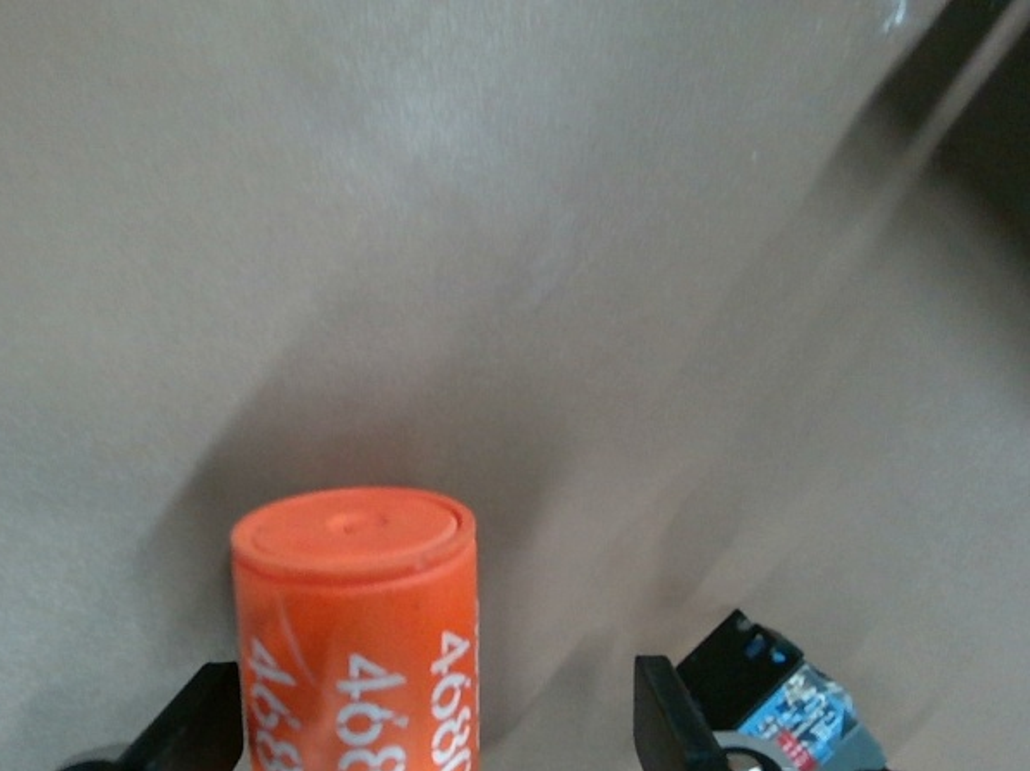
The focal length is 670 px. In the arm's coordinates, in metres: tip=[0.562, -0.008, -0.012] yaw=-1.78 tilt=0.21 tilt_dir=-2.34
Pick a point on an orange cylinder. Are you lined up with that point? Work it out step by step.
Orange cylinder: pixel (352, 578)
Where the gripper would land: (441, 674)
Error right in the image ≈ -0.018 m
Error up in the image ≈ 0.046 m
Image right, in the arm's axes = (cos(yaw), sin(yaw)) = (cos(-1.78), sin(-1.78)) = (-0.208, -0.978)
Image up, in the arm's axes = (-sin(yaw), cos(yaw)) = (0.978, -0.208)
Move = error right × image right + error up × image up = -0.018 × (-0.208, -0.978) + 0.046 × (0.978, -0.208) = (0.049, 0.008) m
New position = tip + move = (0.562, -0.008) + (0.049, 0.008) = (0.611, 0.000) m
Distance to move = √(0.049² + 0.008²) = 0.050 m
Lined up (within 0.02 m)? 0.050 ≥ 0.02, so no
